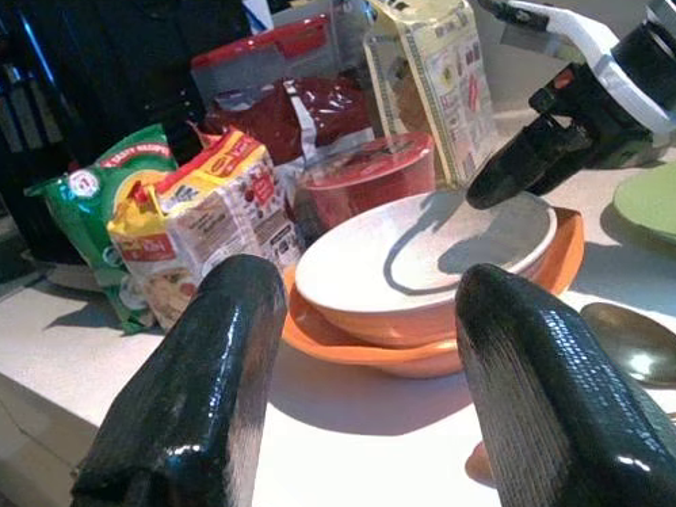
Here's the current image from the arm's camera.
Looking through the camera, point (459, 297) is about 10 cm away.
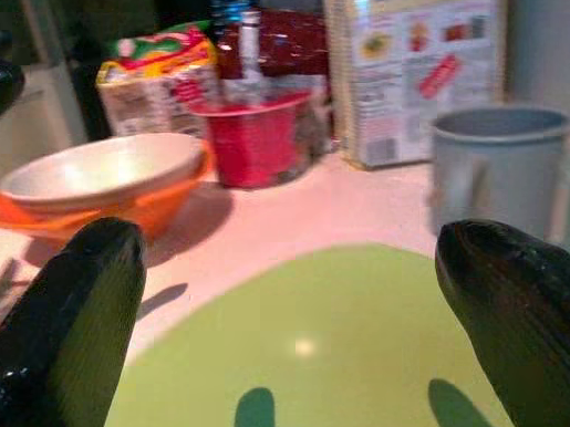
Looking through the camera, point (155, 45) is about 59 cm away.
